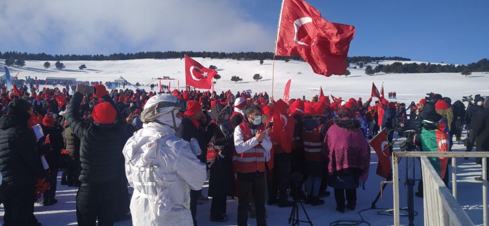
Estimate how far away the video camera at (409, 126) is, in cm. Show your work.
Edge pixels: (394, 125), (421, 127)
Physical size ≈ 35.4 cm
Size in the image = √((421 − 394)² + (127 − 125)²) = 27 px
Focal length ≈ 320 px
Distance = focal length × physical size / size in the image = 320 × 35.4 / 27 = 419.6 cm
